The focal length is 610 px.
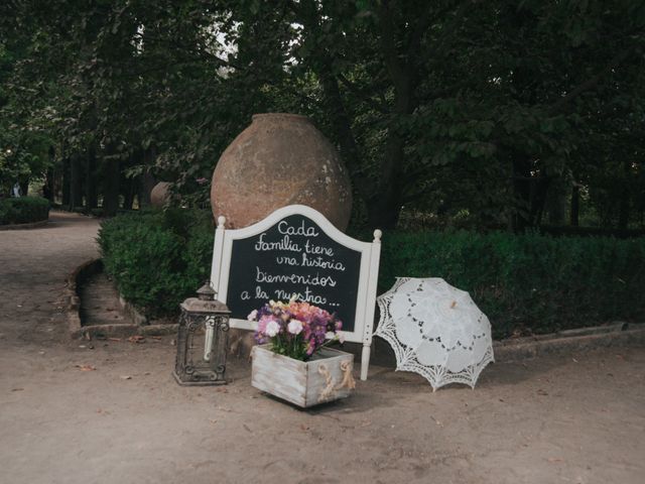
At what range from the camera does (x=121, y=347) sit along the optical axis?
6.48 m

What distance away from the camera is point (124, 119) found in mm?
8836

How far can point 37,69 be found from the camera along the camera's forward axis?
372 inches

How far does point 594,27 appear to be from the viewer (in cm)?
640

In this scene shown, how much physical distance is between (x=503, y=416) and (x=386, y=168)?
4840mm

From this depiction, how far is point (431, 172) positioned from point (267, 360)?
5.04 metres

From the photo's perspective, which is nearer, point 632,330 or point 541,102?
point 632,330

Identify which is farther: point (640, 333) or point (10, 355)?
point (640, 333)

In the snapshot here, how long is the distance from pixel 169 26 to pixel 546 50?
5.66 m

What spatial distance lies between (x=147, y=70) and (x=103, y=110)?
0.88 metres

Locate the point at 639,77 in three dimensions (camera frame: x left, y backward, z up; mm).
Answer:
(-4632, -8891, 2408)

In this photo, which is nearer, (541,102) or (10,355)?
(10,355)

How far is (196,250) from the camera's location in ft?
24.0

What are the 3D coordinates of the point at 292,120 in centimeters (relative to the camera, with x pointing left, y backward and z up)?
(34, -693, 138)

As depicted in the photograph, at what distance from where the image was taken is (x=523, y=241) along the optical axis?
745 cm

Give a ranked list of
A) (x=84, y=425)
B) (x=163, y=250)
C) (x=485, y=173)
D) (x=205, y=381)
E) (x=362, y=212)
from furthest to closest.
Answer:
(x=362, y=212) > (x=485, y=173) > (x=163, y=250) > (x=205, y=381) > (x=84, y=425)

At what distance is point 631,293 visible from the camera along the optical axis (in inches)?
350

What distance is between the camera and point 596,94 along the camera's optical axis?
29.5 feet

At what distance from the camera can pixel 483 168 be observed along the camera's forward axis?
849cm

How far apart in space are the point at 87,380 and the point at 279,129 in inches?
129

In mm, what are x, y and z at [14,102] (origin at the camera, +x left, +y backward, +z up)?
(4646, -9180, 2106)

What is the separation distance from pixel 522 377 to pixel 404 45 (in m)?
5.71

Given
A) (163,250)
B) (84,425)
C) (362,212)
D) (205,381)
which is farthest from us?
(362,212)
